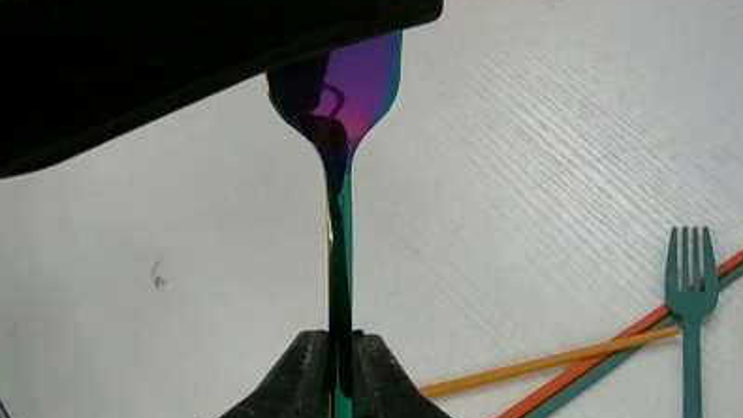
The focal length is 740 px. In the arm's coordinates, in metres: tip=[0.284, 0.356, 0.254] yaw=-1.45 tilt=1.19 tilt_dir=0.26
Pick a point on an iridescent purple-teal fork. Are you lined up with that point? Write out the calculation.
Iridescent purple-teal fork: at (345, 95)
Spot straight below the gripper: (338, 347)
Offset right in the image ≈ 0.014 m
Offset up in the image ≈ 0.038 m
Image right, in the arm's axes = (cos(yaw), sin(yaw)) = (cos(-1.45), sin(-1.45)) = (0.121, -0.993)
Image up, in the arm's axes = (-sin(yaw), cos(yaw)) = (0.993, 0.121)
Move = offset right × image right + offset up × image up = 0.014 × (0.121, -0.993) + 0.038 × (0.993, 0.121) = (0.039, -0.009) m
Target = tip + move = (0.284, 0.356) + (0.039, -0.009) = (0.323, 0.347) m
Length of the move = √(0.039² + (-0.009)²) = 0.040 m
Lined up (within 0.02 m)? 0.040 ≥ 0.02, so no
